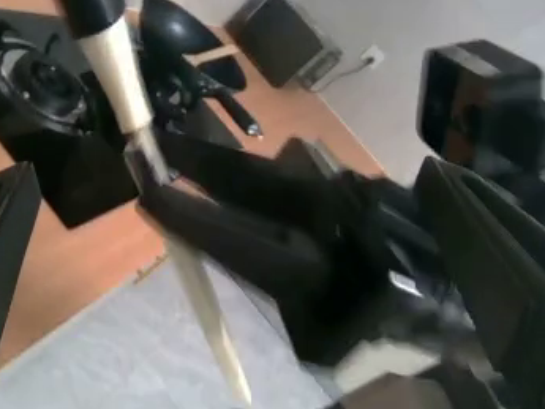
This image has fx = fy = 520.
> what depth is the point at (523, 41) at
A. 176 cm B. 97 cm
A
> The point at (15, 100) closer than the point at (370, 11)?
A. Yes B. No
A
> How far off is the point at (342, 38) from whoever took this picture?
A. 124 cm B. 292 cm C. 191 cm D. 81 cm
C
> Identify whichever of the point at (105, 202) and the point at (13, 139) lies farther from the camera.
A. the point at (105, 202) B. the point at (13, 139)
A
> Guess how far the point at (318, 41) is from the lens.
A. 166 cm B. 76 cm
A
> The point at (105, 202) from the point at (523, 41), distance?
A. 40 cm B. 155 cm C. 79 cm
B
